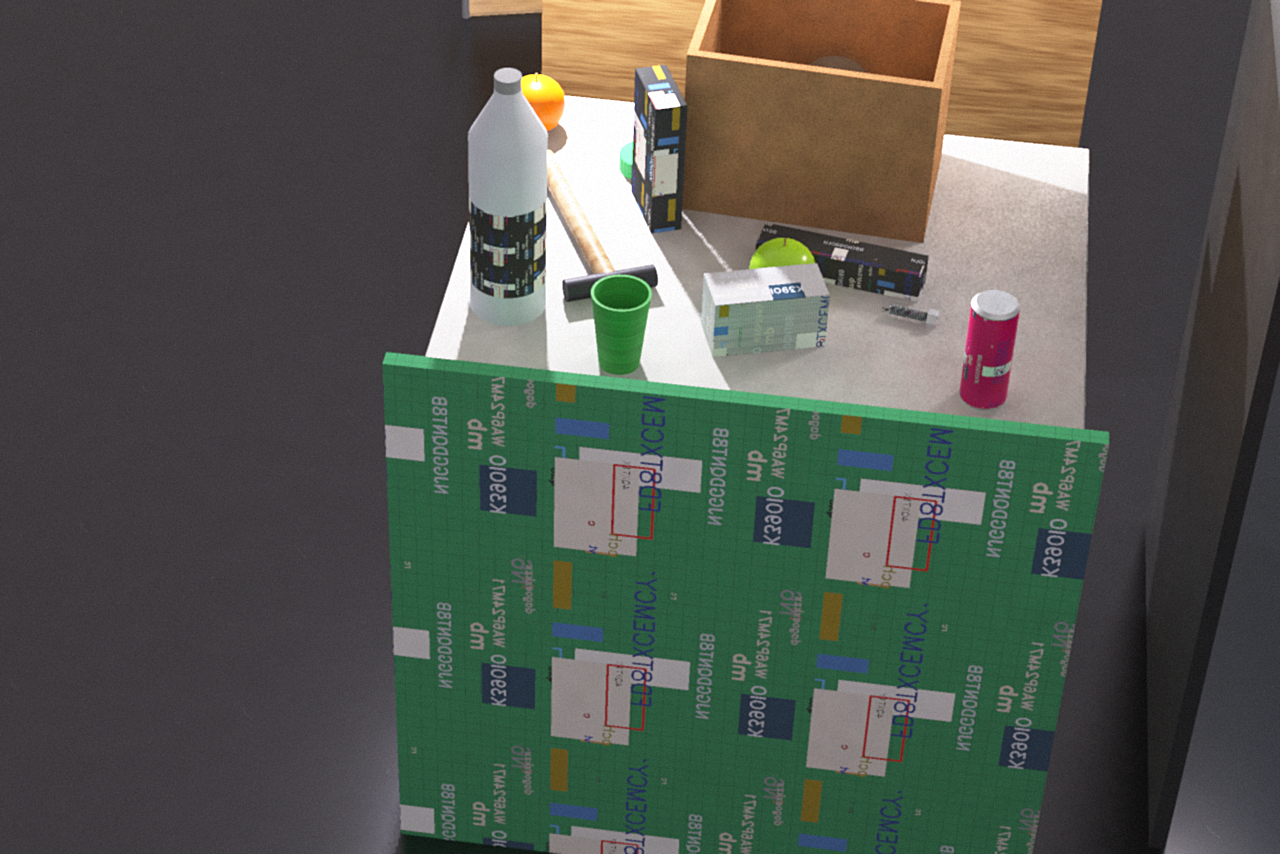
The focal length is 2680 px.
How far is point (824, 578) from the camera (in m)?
2.94
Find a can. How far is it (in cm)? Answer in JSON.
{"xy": [989, 349], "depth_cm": 293.5}
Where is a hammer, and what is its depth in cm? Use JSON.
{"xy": [586, 240], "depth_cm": 317.7}
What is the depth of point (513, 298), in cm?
306.0
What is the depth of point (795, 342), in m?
3.06
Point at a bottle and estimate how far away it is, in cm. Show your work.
Pixel: (508, 207)
Endpoints: (469, 197), (546, 197)
Span in pixels = 546 - 469 = 77 px
Real span ≈ 8.6 cm
Depth = focal length * real span / span in pixels = 2680 * 8.6 / 77 = 299.3 cm
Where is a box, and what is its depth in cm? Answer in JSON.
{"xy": [858, 262], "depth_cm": 313.6}
